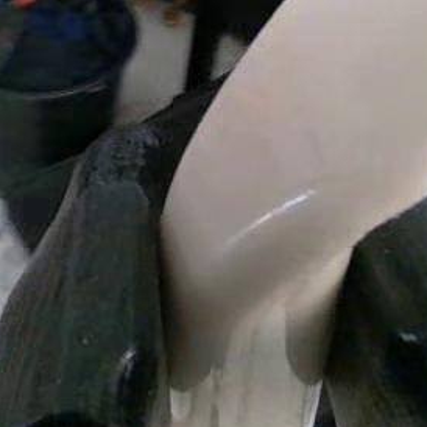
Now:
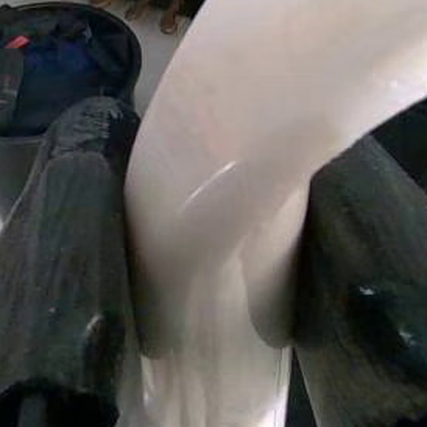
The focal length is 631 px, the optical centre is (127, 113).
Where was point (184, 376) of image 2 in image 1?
moved
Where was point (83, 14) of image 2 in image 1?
out of view
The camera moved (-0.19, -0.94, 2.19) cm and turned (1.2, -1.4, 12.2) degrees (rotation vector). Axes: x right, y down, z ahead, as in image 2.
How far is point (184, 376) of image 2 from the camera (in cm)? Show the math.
In image 1: it moved, so can't triangulate
Depth ≈ 7.6 cm
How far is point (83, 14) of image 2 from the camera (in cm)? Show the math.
In image 1: out of view, so can't triangulate
Depth ≈ 87.2 cm
